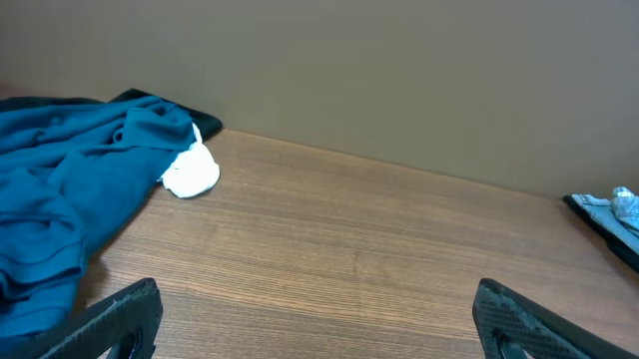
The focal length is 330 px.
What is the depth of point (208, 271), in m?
0.311
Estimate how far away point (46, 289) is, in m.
0.235
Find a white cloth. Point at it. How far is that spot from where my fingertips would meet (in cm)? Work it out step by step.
Where the fingertips would meet: at (317, 294), depth ≈ 9.5 cm
White cloth: at (192, 175), depth ≈ 42.4 cm
Ahead = object depth - fingertip depth = 42.4 - 9.5 = 32.9 cm
Right of the fingertips ≈ -16.7 cm
Down from the fingertips ≈ -4.0 cm
Distance = √(ahead² + right² + down²) = √(32.9² + (-16.7)² + (-4.0)²) = 37.1 cm
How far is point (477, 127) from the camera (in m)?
0.601
